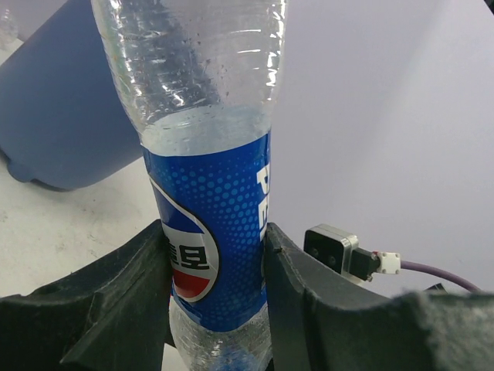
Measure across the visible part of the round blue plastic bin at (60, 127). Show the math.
Physical size ≈ 20.1 cm
Edges: (28, 38), (81, 187)
Size in pixels = √((81 − 28)² + (187 − 38)²) = 158 px
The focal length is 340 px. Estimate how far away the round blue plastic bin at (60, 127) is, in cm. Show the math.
Distance = focal length × physical size ÷ size in pixels = 340 × 20.1 ÷ 158 = 43.3 cm
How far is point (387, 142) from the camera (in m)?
0.809
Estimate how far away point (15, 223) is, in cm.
40.0
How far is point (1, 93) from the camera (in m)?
0.405
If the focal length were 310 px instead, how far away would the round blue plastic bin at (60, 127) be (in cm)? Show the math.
Distance = focal length × physical size ÷ size in pixels = 310 × 20.1 ÷ 158 = 39.4 cm
